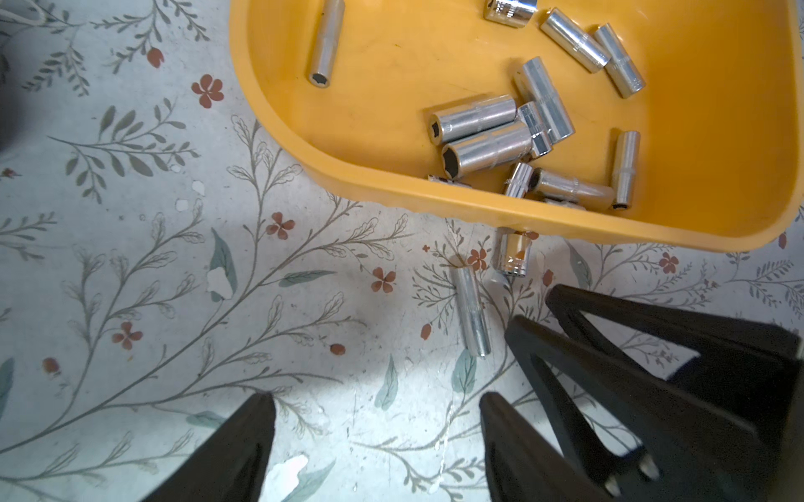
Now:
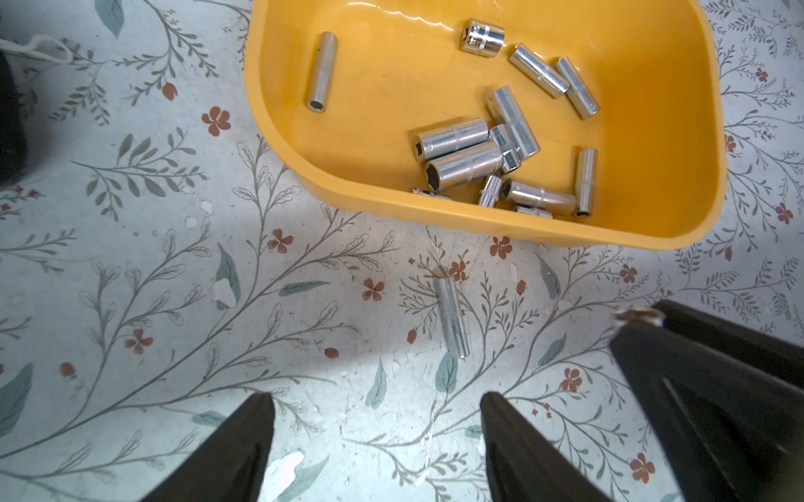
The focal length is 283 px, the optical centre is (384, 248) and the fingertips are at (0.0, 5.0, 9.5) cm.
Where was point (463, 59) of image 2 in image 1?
[488, 27]
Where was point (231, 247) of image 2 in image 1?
[226, 233]
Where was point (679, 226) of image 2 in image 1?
[743, 223]
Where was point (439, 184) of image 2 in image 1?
[459, 170]
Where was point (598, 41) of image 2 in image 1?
[645, 6]
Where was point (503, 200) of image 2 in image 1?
[530, 192]
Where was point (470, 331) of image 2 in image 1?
[490, 326]
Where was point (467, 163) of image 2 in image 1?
[491, 146]
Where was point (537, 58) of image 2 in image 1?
[574, 25]
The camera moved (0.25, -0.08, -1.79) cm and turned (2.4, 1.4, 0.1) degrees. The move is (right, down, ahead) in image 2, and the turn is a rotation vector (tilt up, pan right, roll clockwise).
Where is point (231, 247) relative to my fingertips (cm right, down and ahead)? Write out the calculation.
Same point in image 1: (226, 233)
Lens distortion: small
With the camera's turn undone = (226, 233) rotated by (-2.4, -1.4, -0.1) degrees = (217, 245)
Parallax in x = 217 − 231 = -14 px
Pixels from centre = 217 − 384 = -167 px
Depth = (focal length × move right − pixels from centre × move ahead) / parallax = (283 × 0.25 − (-167) × (-1.79)) / (-14) = (70.75 − 298.93) / (-14) = -228.18 / (-14) = 16.3 cm
Right of the camera = (x − centre x) × depth / focal length = (231 − 384) × 16.3 / 283 = -8.8 cm
Down from the camera = (y − centre y) × depth / focal length = (247 − 248) × 16.3 / 283 = -0.1 cm
From the fingertips = (right, down, depth) − fingertips = (-8.8, -0.1, 16.3) − (0.0, 5.0, 9.5) = (-8.8, -5.1, 6.8) cm
Would closing now pinch that exact spot? no
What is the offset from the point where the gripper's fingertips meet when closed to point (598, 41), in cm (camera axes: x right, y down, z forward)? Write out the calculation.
Same point in image 1: (645, 6)
Lens distortion: small
With the camera's turn undone = (645, 6) rotated by (-2.4, -1.4, -0.1) degrees = (624, 30)
Parallax in x = 624 − 598 = 26 px
Pixels from centre = 624 − 384 = 240 px
Depth = (focal length × move right − pixels from centre × move ahead) / parallax = (283 × 0.25 − 240 × (-1.79)) / 26 = (70.75 − (-429.6)) / 26 = 500.35 / 26 = 19.2 cm
Right of the camera ≈ 14.6 cm
Down from the camera ≈ -13.2 cm
From the fingertips = (right, down, depth) − fingertips = (14.6, -13.2, 19.2) − (0.0, 5.0, 9.5) = (14.6, -18.2, 9.7) cm
Would closing now pinch that exact spot? no
